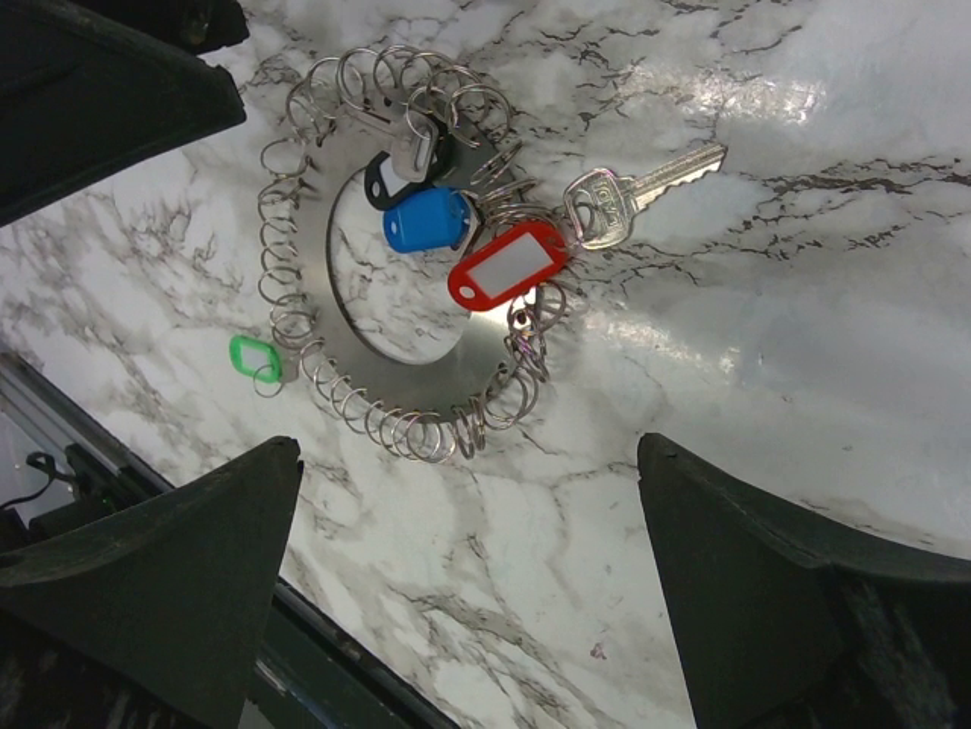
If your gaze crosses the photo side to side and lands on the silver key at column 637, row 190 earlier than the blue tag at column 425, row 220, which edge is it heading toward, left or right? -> Left.
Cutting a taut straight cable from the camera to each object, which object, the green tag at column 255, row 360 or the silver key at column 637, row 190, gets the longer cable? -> The green tag.
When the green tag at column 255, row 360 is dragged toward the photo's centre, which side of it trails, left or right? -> Left.
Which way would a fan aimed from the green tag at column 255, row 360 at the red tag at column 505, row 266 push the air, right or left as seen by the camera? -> Right.
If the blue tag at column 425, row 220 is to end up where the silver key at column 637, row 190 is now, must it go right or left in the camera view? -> Right.
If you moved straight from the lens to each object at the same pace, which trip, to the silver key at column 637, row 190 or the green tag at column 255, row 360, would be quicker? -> The silver key.
